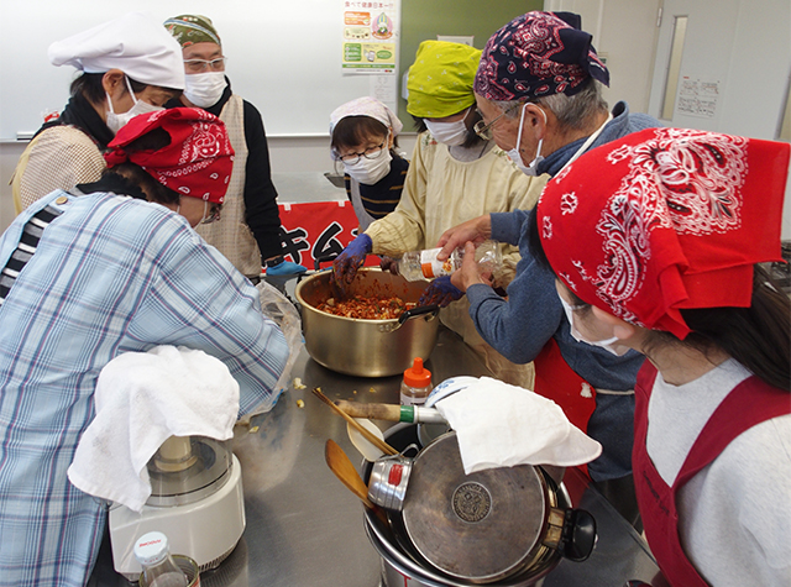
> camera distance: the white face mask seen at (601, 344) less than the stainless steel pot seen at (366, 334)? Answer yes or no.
yes
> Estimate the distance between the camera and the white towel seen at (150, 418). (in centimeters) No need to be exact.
96
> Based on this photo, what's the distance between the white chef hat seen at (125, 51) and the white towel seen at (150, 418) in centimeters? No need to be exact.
95
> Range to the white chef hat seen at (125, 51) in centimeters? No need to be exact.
155
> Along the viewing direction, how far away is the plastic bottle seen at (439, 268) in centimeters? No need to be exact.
170
